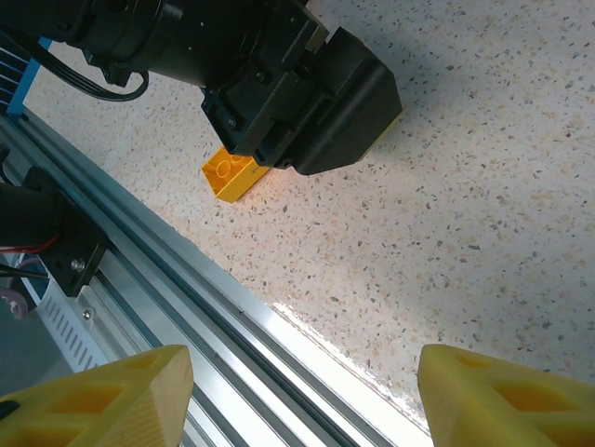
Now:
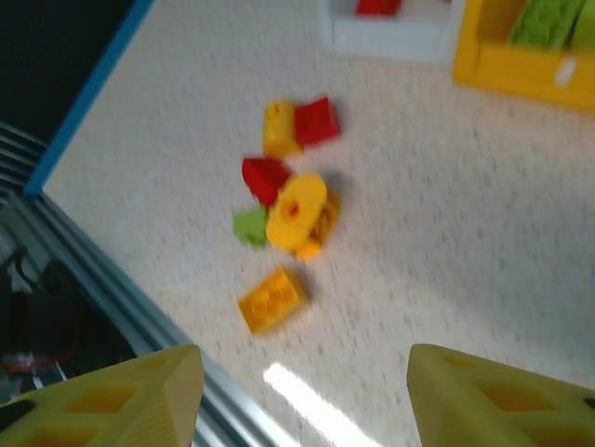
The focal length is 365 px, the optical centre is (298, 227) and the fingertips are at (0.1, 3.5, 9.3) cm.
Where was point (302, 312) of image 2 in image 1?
[267, 175]
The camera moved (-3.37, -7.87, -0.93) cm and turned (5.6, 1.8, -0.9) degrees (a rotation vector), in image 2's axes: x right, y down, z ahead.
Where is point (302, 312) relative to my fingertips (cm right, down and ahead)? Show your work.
Same point in image 1: (267, 175)
Lens distortion: small
Corrected for the turn = (267, 175) rotated by (-5.6, -1.8, 0.9) degrees = (256, 210)
Parallax in y = 210 − 312 = -102 px
Pixels from centre = 210 − 227 = -17 px
Depth = (focal length × move down − pixels from centre × move ahead) ÷ parallax = (365 × (-7.87) − (-17) × (-0.93)) ÷ (-102) = (-2872.55 − 15.81) ÷ (-102) = -2888.36 ÷ (-102) = 28.3 cm
Right of the camera = (x − centre x) × depth ÷ focal length = (302 − 298) × 28.3 ÷ 365 = 0.3 cm
Down from the camera = (y − centre y) × depth ÷ focal length = (312 − 227) × 28.3 ÷ 365 = 6.6 cm
Offset = (right, down, depth) − fingertips = (0.3, 6.6, 28.3) − (0.1, 3.5, 9.3) = (0.2, 3.1, 19.0) cm
Would the fingertips close on that exact spot? no
